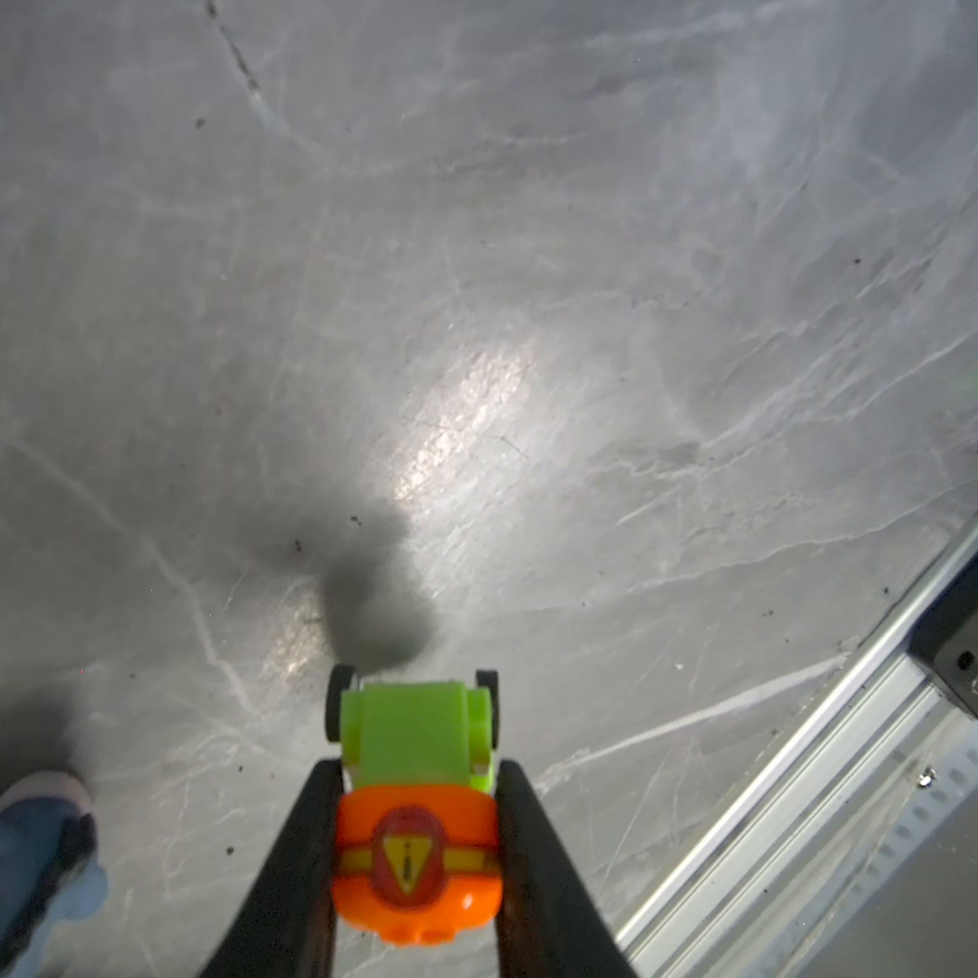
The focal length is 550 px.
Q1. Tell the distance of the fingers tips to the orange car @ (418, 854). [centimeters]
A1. 1.9cm in a straight line.

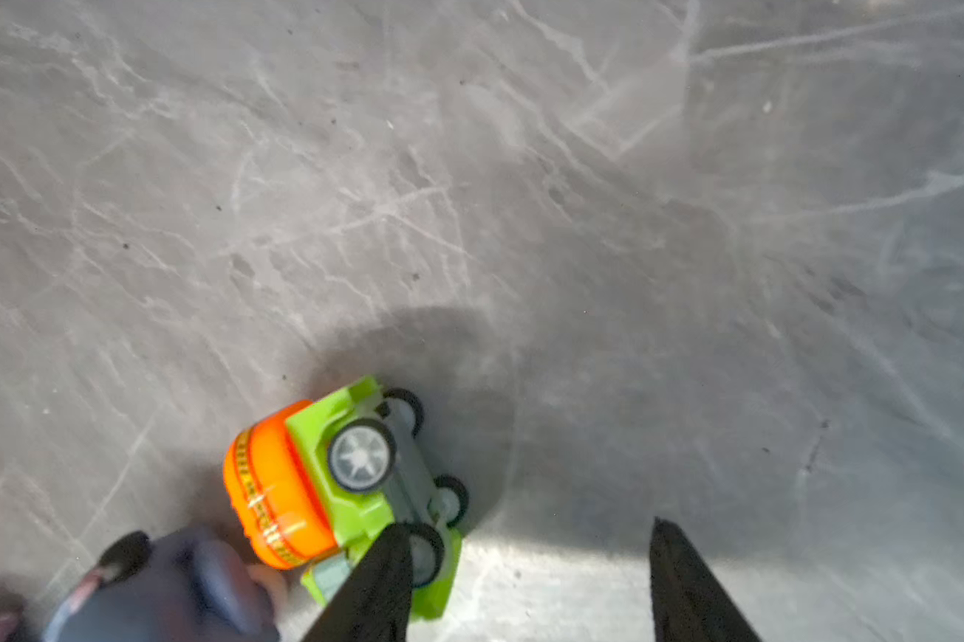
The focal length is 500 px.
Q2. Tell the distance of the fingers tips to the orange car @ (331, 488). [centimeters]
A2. 4.0cm in a straight line.

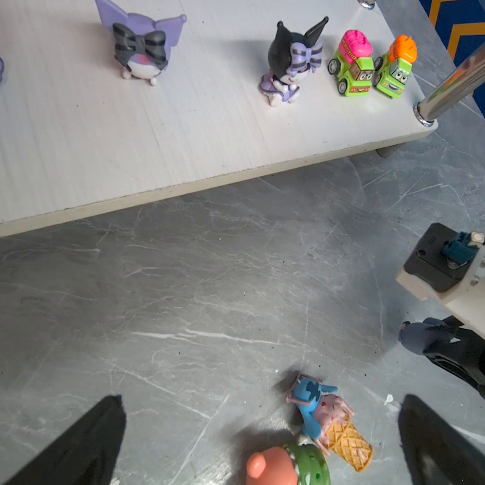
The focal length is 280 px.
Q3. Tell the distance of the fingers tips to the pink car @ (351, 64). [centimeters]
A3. 29.3cm in a straight line.

